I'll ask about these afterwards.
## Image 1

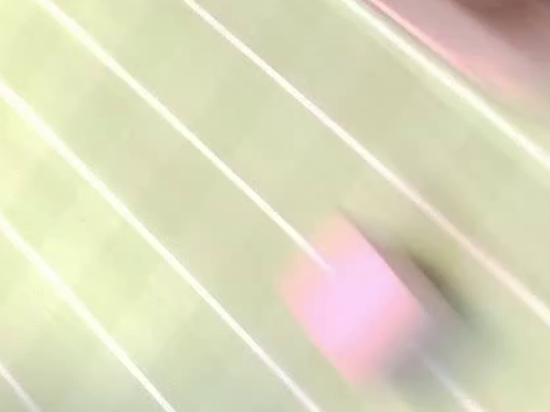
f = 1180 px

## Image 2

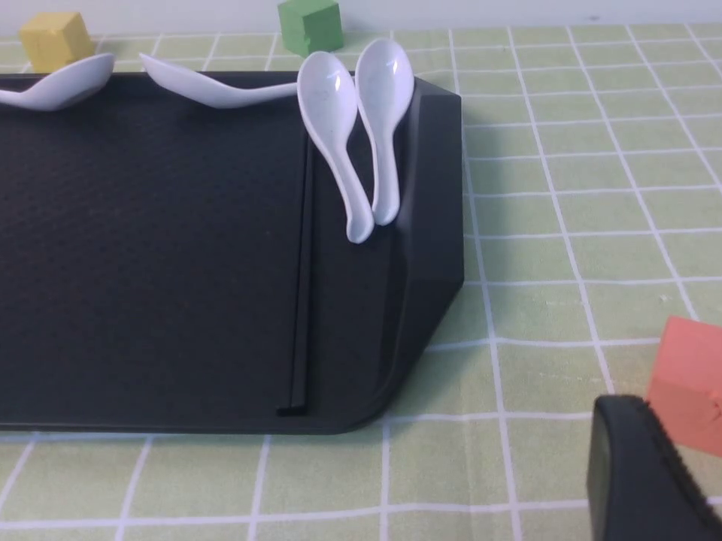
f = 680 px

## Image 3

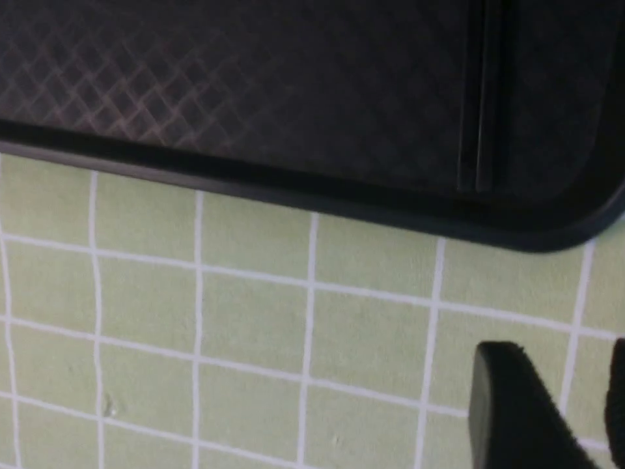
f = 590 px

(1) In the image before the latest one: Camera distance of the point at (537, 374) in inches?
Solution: 11.2 inches
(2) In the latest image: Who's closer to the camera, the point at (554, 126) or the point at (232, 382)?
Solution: The point at (554, 126)
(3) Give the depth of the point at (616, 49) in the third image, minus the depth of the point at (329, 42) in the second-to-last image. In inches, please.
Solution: -13.3 inches
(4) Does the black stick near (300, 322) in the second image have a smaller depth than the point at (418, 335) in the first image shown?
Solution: Yes
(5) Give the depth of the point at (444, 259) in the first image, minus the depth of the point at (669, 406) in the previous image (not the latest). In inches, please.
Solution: 5.2 inches
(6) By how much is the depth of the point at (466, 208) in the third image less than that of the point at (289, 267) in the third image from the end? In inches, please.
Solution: 8.4 inches
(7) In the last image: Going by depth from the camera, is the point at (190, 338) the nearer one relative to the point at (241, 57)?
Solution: No
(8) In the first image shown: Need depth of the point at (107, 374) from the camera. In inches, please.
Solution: 17.9 inches
